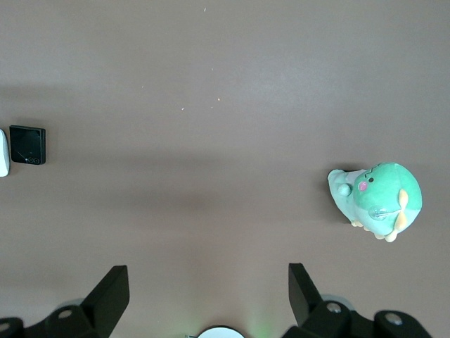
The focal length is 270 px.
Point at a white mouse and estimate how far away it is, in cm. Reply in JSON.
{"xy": [3, 147], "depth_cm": 60.7}
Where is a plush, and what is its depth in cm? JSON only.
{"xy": [378, 197], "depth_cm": 43.8}
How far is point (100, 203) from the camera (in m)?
0.644
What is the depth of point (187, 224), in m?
0.642
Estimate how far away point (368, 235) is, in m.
0.625
